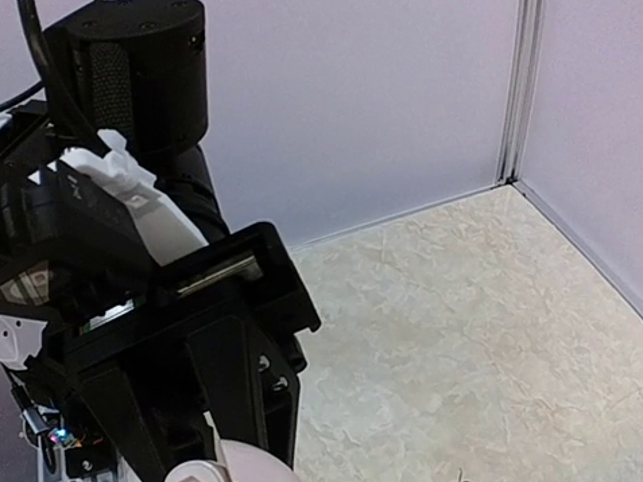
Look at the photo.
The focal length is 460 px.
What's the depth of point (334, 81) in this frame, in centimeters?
60.4 centimeters
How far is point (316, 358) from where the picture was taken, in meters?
0.555 meters
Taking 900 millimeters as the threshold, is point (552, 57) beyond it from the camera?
no
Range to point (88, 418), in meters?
0.481 meters
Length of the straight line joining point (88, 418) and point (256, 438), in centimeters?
47.1 centimeters
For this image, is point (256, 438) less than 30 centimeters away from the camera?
yes
